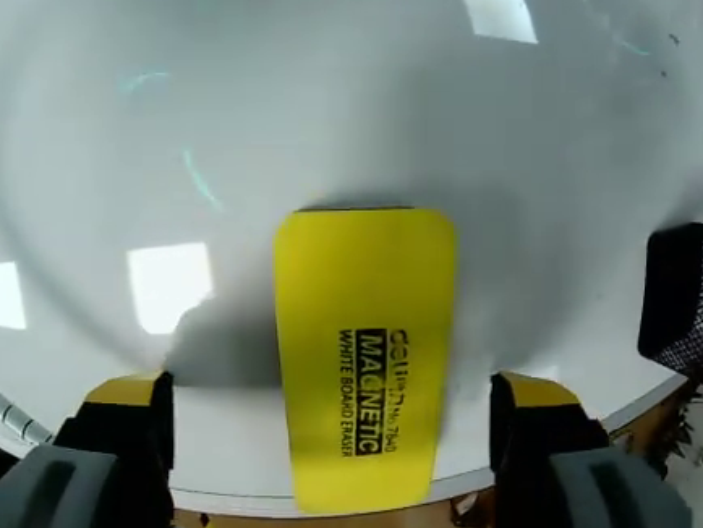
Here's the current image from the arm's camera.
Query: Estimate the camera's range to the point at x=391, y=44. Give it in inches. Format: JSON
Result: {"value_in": 4.1}
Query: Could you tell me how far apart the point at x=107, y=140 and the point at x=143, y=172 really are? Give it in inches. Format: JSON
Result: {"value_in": 0.9}
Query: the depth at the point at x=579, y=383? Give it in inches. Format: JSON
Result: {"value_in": 5.4}
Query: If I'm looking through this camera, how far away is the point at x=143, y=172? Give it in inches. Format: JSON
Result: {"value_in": 4.0}
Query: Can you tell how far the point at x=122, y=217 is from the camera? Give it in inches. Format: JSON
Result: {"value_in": 4.1}
